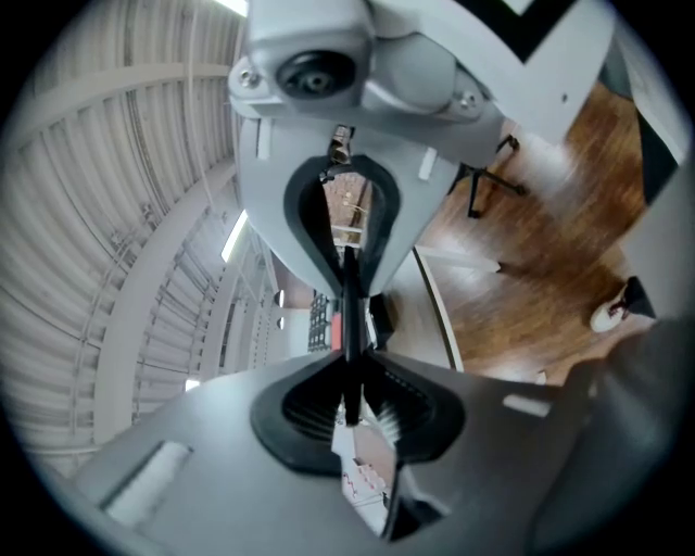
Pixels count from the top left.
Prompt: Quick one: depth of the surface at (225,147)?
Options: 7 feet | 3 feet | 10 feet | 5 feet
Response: 7 feet

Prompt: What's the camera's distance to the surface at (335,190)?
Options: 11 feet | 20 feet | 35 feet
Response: 11 feet

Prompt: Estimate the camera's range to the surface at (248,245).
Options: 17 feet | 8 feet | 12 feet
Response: 12 feet

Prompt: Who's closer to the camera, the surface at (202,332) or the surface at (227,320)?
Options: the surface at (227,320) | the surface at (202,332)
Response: the surface at (202,332)

